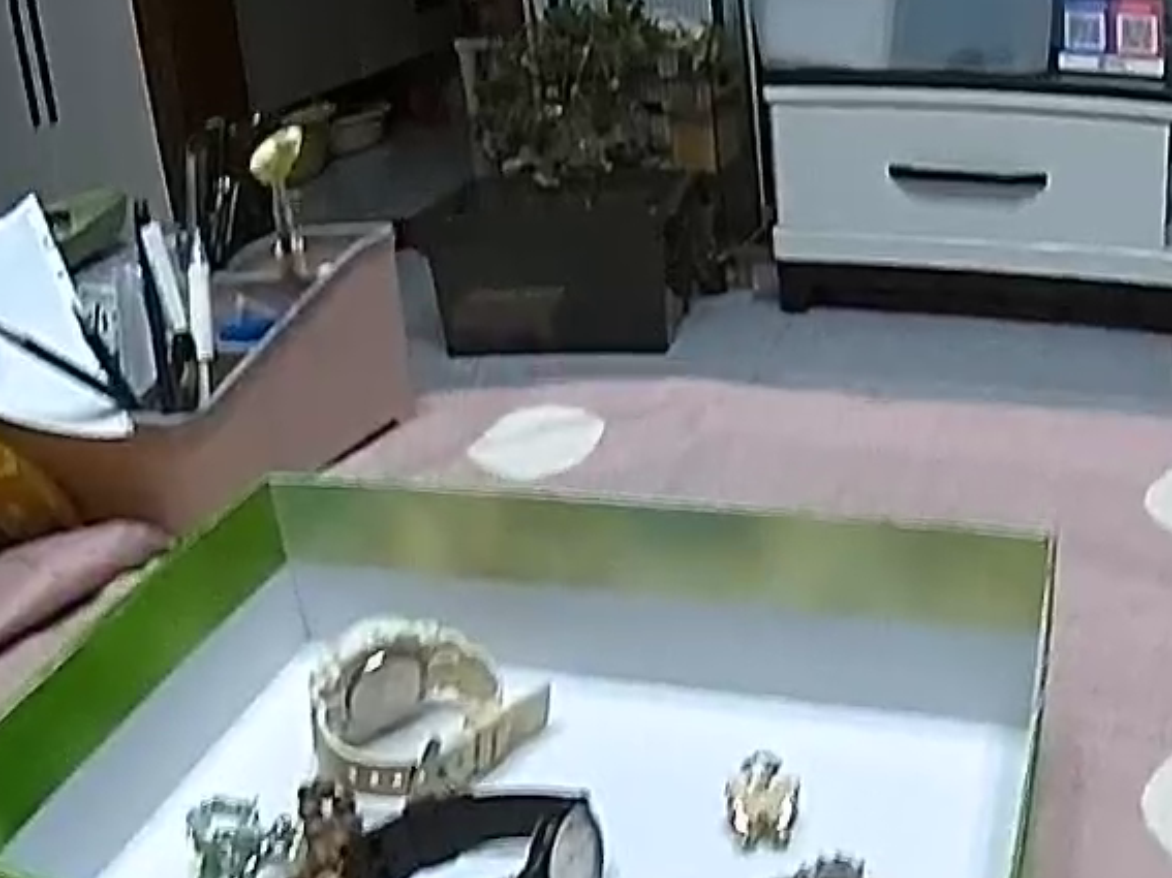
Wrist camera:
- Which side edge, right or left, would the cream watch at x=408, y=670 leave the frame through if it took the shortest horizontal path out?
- left
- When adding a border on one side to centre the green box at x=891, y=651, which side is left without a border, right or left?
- left
